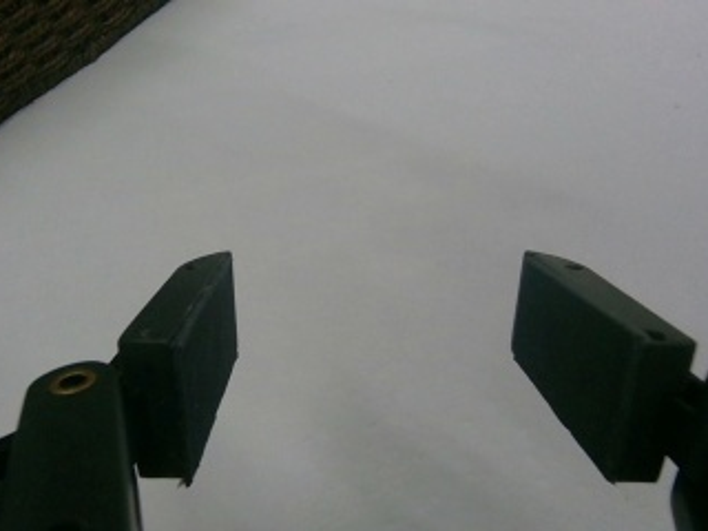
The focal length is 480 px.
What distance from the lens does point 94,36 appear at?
329 millimetres

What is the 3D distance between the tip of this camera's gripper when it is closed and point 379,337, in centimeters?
8.0

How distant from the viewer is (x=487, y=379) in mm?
175

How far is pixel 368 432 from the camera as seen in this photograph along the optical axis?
6.74 inches

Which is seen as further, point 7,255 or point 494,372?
point 7,255

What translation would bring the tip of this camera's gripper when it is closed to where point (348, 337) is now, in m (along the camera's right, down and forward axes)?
(-0.006, 0.020, 0.079)

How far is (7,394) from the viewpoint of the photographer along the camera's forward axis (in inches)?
8.00

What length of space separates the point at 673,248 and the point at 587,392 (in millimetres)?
138

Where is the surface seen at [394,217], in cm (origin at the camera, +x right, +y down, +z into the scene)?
(1.8, -2.1, 21.8)

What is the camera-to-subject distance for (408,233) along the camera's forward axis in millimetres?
213

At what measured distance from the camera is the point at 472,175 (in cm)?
22.4

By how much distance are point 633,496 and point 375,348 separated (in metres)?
0.094

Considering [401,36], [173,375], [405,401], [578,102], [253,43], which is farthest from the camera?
[253,43]

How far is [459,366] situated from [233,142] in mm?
171

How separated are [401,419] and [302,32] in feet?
0.824

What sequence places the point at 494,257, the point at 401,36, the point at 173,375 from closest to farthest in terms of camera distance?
the point at 173,375, the point at 494,257, the point at 401,36

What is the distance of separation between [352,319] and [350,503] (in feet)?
0.222

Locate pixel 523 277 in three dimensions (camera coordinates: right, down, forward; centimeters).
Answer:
(3.6, 0.3, 10.5)

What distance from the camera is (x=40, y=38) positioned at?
30.5 centimetres

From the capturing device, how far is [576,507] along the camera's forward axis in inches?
5.87

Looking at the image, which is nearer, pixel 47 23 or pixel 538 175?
pixel 538 175

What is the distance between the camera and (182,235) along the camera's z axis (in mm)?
234

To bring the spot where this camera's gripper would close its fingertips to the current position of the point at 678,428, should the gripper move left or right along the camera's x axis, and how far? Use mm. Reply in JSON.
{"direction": "right", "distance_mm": 45}

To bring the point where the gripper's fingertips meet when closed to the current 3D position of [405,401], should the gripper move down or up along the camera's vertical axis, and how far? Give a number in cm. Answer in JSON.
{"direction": "down", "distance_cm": 4.1}

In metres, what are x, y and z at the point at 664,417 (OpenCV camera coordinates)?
(0.047, 0.023, 0.074)

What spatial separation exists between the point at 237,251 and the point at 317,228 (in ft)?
0.127

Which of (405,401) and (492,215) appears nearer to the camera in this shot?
(405,401)
